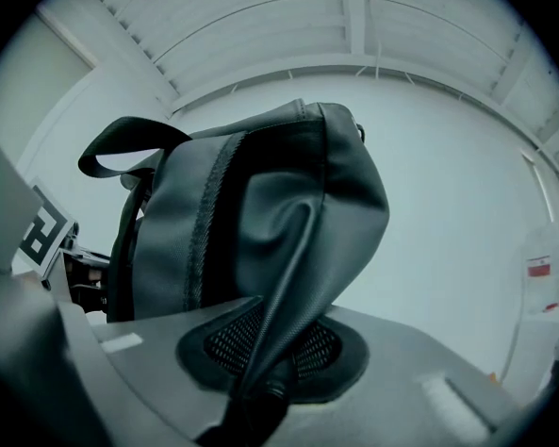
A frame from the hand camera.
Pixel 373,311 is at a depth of 377 mm.
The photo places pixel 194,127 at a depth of 999 mm.
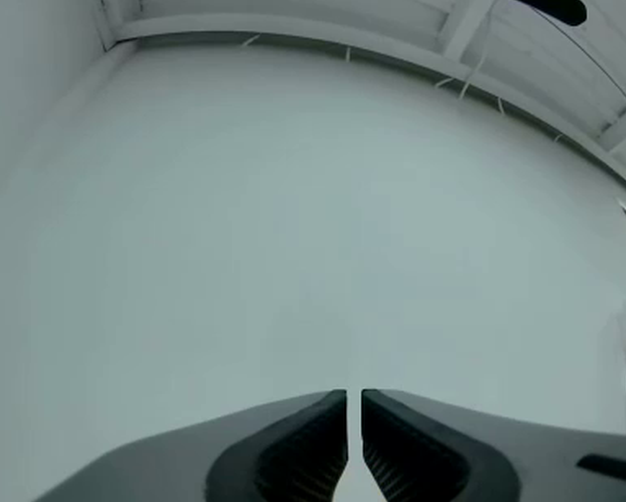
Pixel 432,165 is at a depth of 899 mm.
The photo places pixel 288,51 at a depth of 1183 mm.
